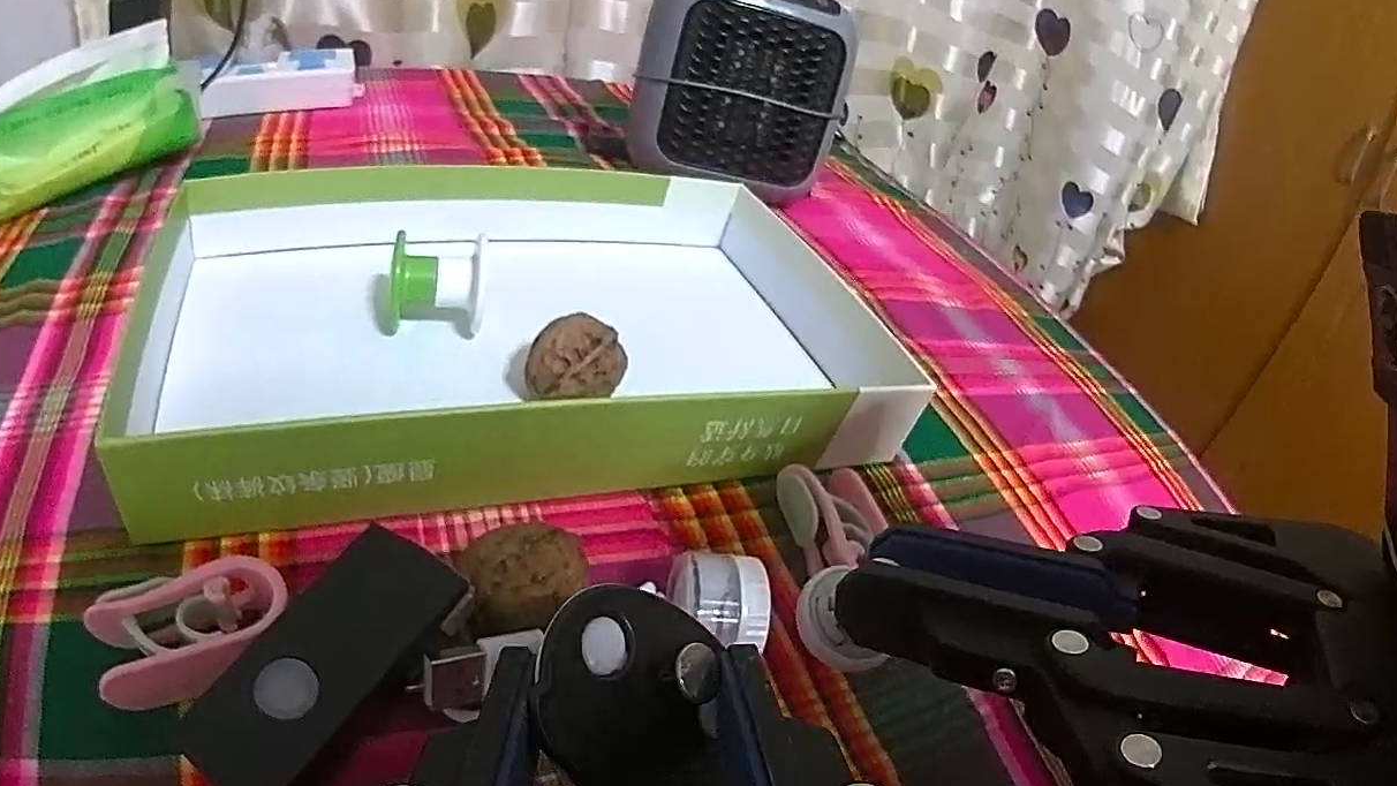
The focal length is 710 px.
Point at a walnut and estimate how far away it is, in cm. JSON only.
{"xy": [573, 360], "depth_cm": 20.2}
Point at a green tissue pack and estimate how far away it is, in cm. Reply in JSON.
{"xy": [106, 110], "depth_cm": 25.5}
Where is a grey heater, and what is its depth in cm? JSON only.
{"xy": [746, 58], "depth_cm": 32.6}
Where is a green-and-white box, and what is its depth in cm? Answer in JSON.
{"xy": [259, 401], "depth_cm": 19.1}
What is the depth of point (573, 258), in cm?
28.6
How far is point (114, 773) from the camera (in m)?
0.111
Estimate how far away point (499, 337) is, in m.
0.238
